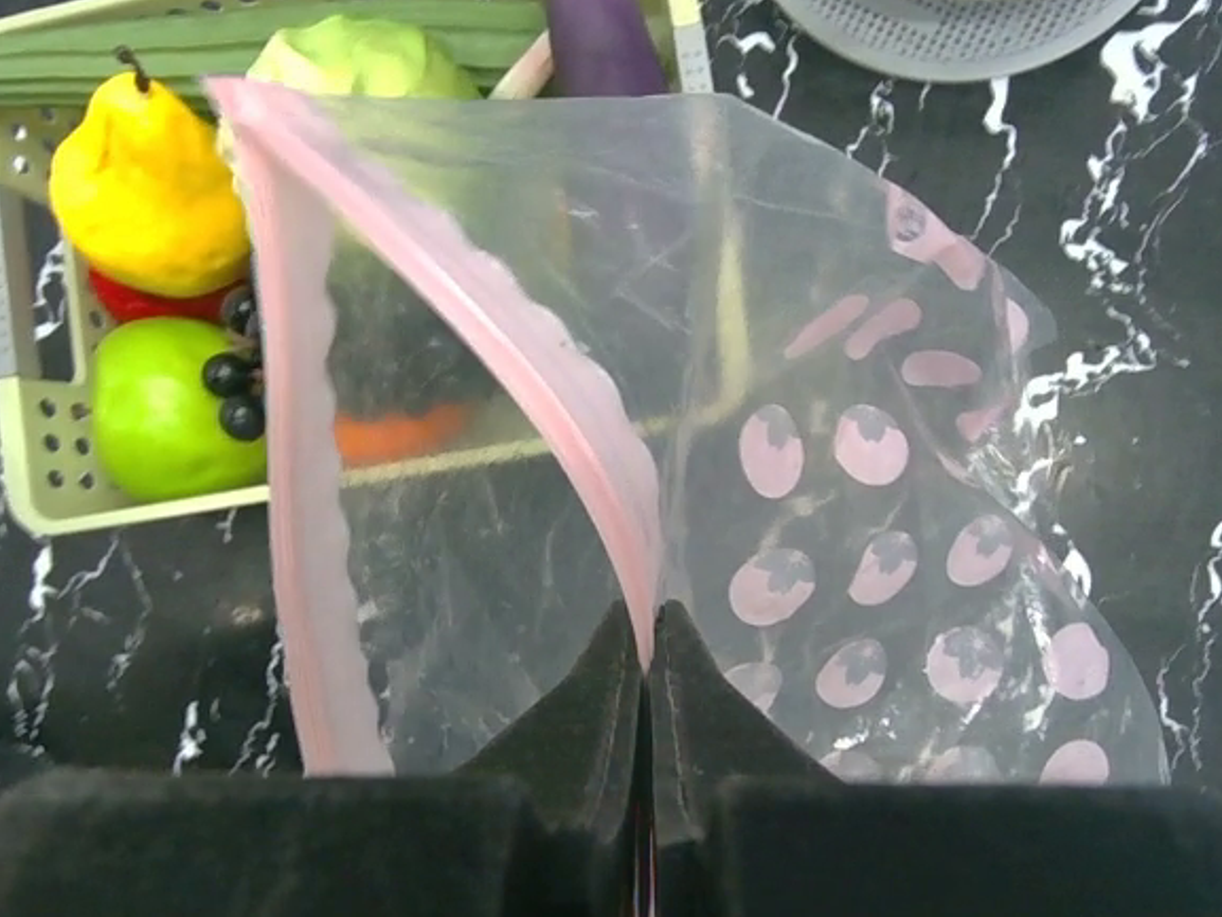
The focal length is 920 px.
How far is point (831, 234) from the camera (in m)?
0.268
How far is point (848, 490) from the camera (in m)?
0.266
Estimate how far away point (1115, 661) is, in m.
0.378
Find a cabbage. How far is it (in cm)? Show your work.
Pixel: (361, 54)
Endpoints: (262, 53), (454, 59)
Apparent size = √((454 - 262)² + (59 - 53)²) = 192 px
Actual size ≈ 6.5 cm
Distance = focal length · actual size / apparent size = 920 · 6.5 / 192 = 31.1 cm
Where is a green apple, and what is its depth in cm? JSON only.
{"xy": [164, 416], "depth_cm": 35.5}
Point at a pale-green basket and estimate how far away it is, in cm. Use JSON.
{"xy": [1, 386], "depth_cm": 36.1}
